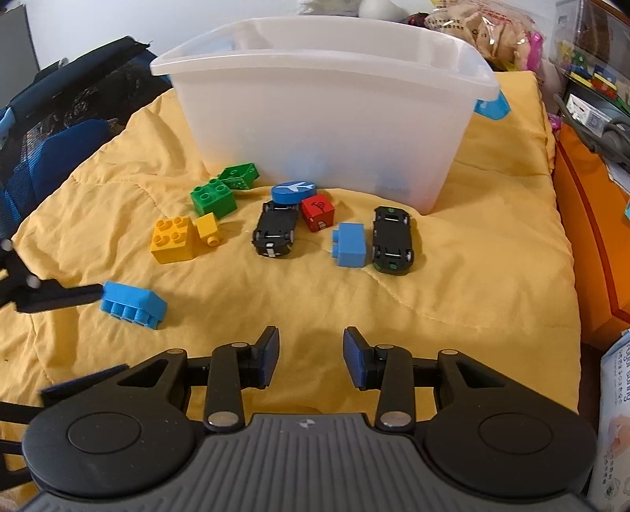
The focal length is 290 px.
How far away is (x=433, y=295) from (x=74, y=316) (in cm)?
28.5

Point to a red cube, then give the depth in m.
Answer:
[318,212], 0.223 m

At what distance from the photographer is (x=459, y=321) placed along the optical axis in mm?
178

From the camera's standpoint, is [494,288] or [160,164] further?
[160,164]

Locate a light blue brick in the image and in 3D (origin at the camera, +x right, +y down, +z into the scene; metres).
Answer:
(350, 244), at (0.027, -0.015, 0.204)

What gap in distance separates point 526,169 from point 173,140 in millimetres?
439

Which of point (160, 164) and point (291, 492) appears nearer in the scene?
point (291, 492)

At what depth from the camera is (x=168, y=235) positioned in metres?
0.210

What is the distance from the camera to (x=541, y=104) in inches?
10.52

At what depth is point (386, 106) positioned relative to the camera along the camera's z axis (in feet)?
0.560

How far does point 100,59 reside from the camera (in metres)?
0.379

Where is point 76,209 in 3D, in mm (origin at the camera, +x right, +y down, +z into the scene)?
(-276, -67, 258)

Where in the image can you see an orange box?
(591, 236)

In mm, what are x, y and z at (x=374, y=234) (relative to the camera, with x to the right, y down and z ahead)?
(46, -23, 213)

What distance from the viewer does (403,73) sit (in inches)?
5.42

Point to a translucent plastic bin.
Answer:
(323, 130)

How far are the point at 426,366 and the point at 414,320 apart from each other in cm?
10.1

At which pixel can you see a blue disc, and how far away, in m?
(293,192), 0.230 m

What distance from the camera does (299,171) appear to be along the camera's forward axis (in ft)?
0.817

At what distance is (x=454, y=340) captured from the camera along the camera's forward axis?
0.171m

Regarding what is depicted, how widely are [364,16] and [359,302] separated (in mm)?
590

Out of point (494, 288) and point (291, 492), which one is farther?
point (494, 288)

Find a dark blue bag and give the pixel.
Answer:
(51,130)
